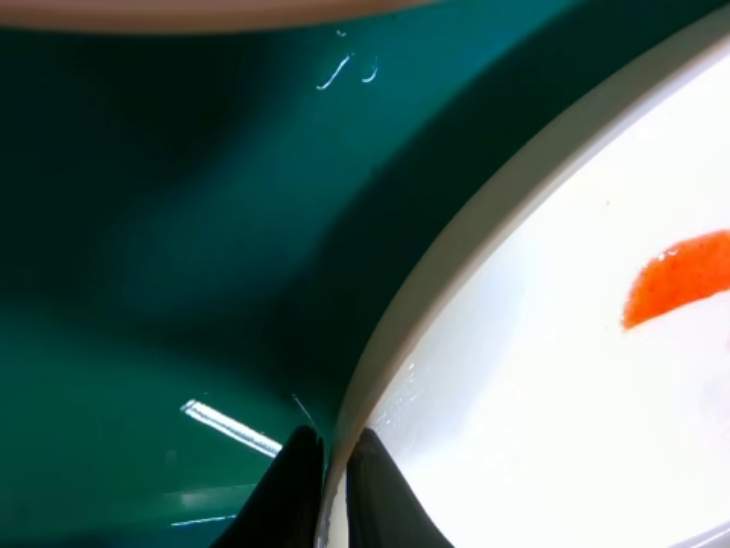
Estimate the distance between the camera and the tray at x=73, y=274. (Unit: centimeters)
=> It's about 7.4 centimetres away.
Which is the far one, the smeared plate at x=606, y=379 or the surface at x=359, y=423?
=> the smeared plate at x=606, y=379
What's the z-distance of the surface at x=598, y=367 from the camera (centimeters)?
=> Roughly 11.5 centimetres.
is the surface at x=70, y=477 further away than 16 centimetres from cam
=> No
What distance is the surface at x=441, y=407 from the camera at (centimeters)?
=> Looks like 10.3 centimetres.
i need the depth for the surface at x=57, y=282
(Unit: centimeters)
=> That's 7.4 centimetres.
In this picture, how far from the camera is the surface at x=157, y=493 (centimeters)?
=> Estimated at 11.2 centimetres.
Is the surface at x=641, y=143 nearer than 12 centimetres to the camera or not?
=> Yes
